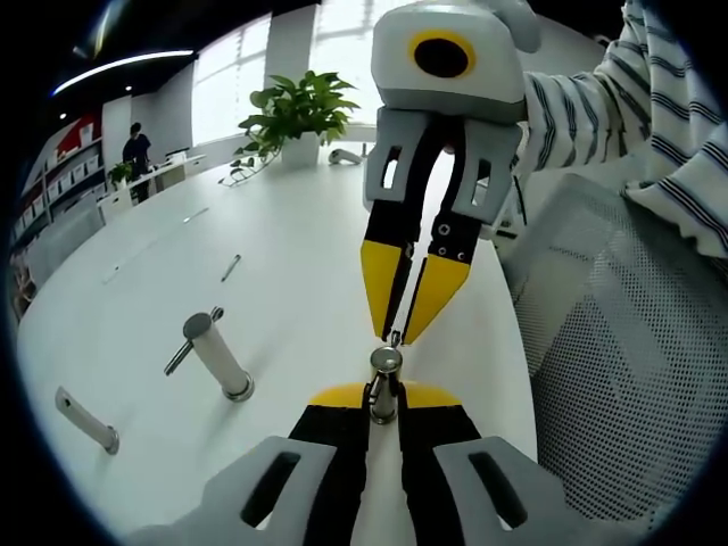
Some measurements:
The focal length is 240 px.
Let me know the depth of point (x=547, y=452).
Roughly 0.115 m.
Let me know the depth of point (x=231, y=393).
Roughly 0.124 m.
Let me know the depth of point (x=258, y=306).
Roughly 0.202 m.
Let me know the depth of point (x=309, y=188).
Roughly 0.514 m.
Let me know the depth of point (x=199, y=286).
Roughly 0.216 m.
